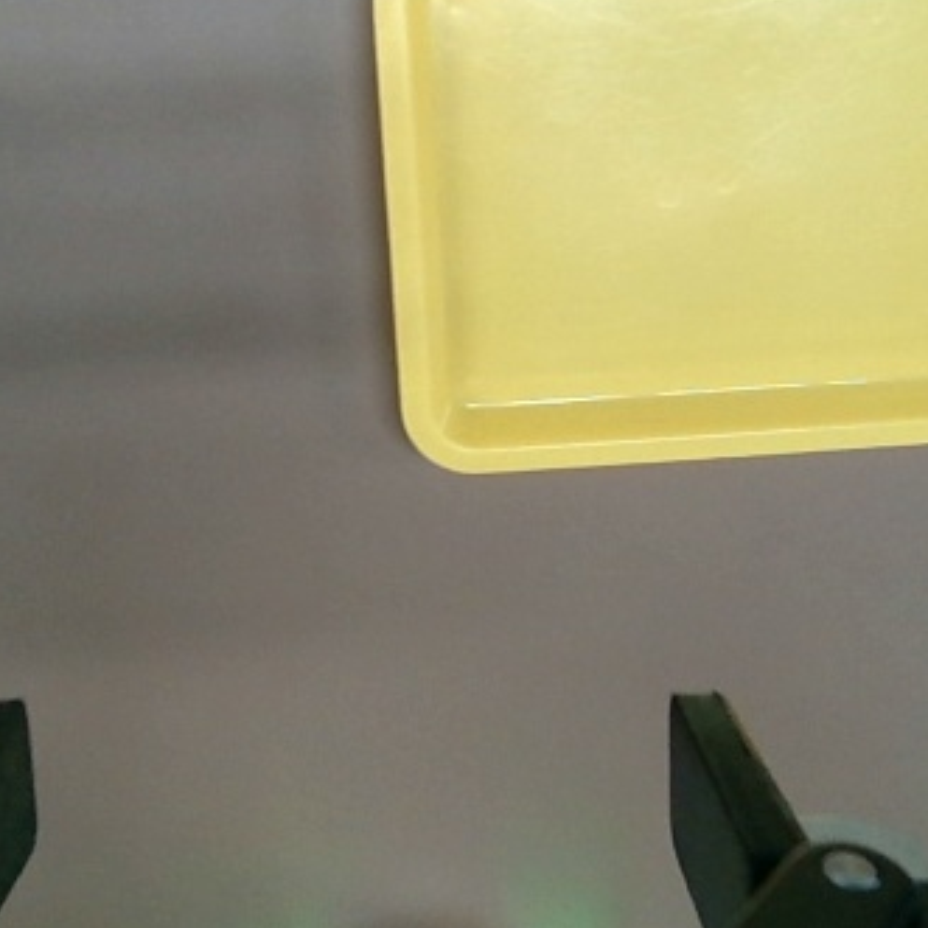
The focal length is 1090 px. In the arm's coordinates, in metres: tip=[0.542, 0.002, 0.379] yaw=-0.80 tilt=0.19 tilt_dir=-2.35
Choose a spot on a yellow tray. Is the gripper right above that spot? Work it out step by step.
Yellow tray: at (741, 178)
Where the gripper would land: (388, 216)
Offset right in the image: about 0.172 m
Offset up in the image: about 0.011 m
Image right, in the arm's axes = (cos(yaw), sin(yaw)) = (cos(-0.80), sin(-0.80)) = (0.697, -0.717)
Image up, in the arm's axes = (-sin(yaw), cos(yaw)) = (0.717, 0.697)
Move = offset right * image right + offset up * image up = 0.172 * (0.697, -0.717) + 0.011 * (0.717, 0.697) = (0.128, -0.116) m
Goal = tip + move = (0.542, 0.002) + (0.128, -0.116) = (0.670, -0.114) m
Distance to move = sqrt(0.128^2 + (-0.116)^2) = 0.173 m
Lined up (within 0.02 m)? 0.173 >= 0.02, so no
